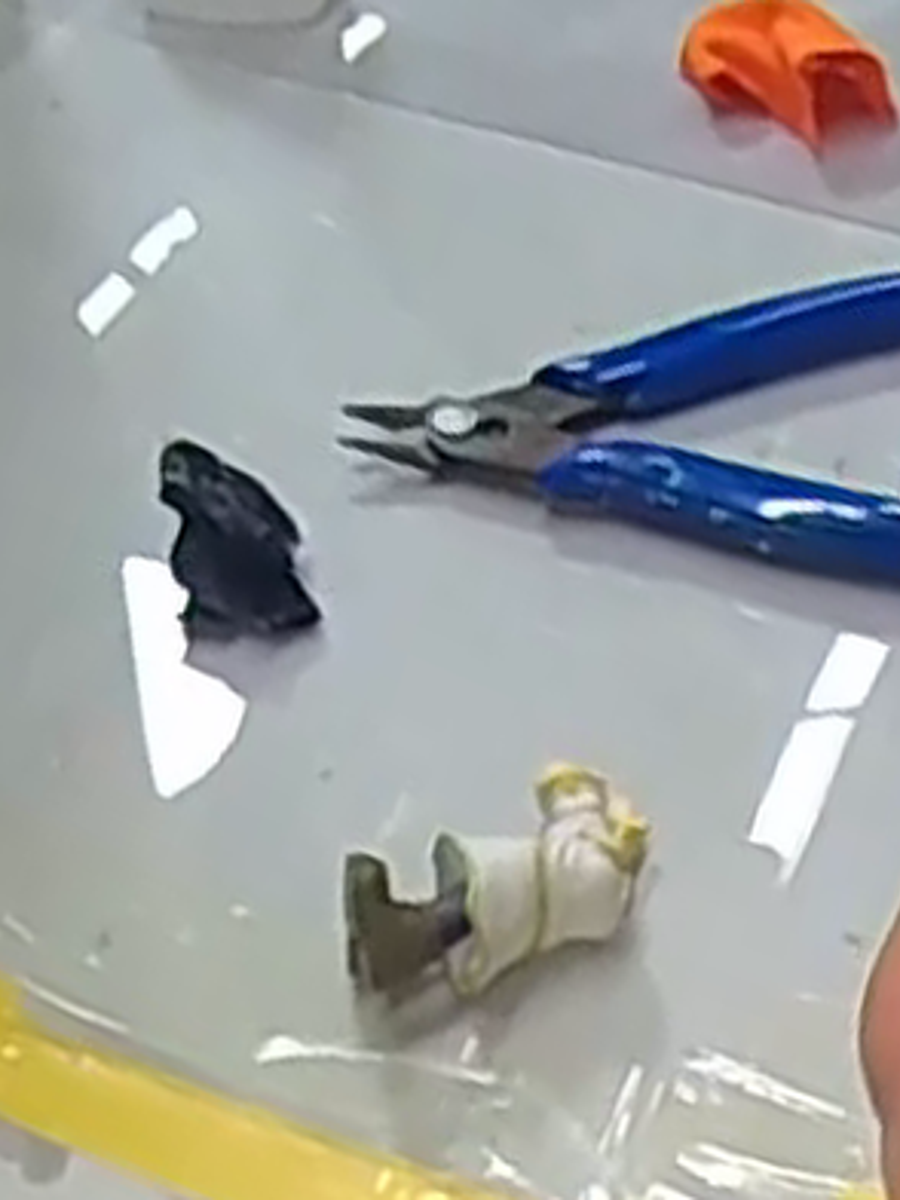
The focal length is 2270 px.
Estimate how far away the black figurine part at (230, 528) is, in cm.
35.9
